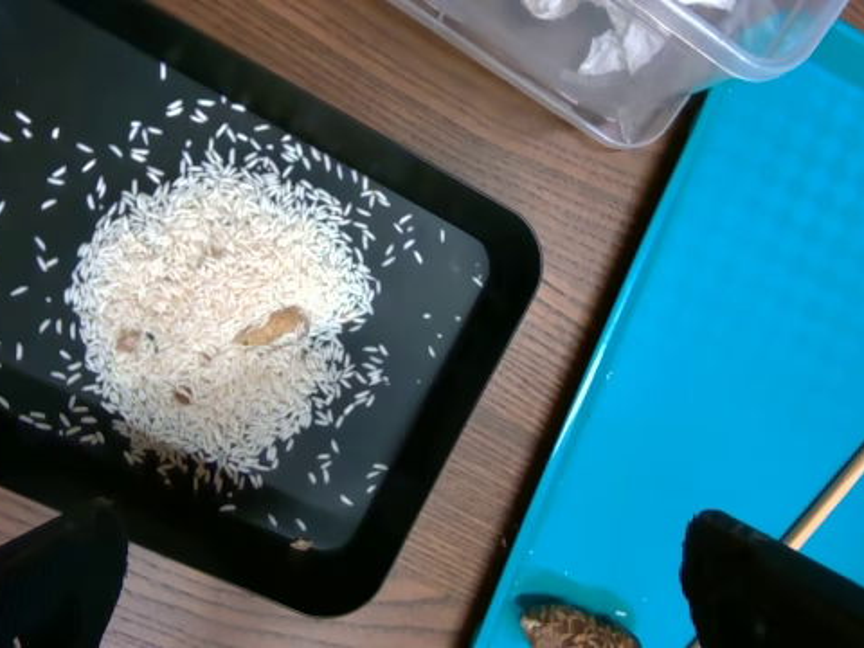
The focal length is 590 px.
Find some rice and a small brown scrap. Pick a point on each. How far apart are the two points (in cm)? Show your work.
Rice: at (227, 251), depth ≈ 25.0 cm
Small brown scrap: at (287, 321), depth ≈ 25.4 cm
Offset across the image ≈ 3.9 cm
Depth offset = 25.4 - 25.0 = 0.4 cm
Distance = √(offset across the image² + depth offset²) = √(3.9² + 0.4²) = 3.9 cm
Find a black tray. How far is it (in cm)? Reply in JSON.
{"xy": [87, 63], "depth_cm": 24.3}
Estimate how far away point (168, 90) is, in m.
0.25
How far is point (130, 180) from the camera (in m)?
0.25
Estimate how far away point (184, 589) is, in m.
0.27
